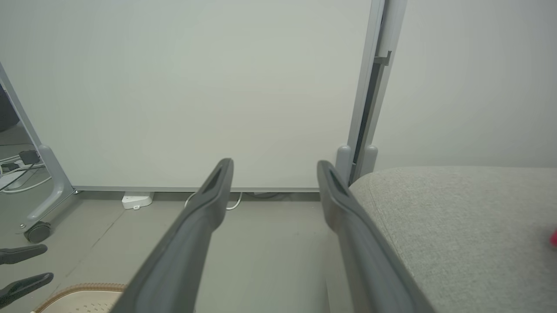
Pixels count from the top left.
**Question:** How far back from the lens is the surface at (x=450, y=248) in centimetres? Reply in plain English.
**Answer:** The depth is 20.8 centimetres.

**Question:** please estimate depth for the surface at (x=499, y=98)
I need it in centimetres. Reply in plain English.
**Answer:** I'd say 55.2 centimetres.

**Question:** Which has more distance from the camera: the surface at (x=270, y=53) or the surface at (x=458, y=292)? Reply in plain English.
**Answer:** Farther: the surface at (x=270, y=53)

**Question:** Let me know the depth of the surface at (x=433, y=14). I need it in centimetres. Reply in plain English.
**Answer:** Roughly 46.2 centimetres.

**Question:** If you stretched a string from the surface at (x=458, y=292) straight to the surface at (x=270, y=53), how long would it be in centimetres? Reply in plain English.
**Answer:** Estimated: 52.9 centimetres.

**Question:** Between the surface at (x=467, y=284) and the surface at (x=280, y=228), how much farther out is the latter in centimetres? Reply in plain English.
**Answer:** 50.0 centimetres behind.

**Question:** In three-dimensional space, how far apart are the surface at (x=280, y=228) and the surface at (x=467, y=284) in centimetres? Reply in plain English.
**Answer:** My estimate is 53.8 centimetres.

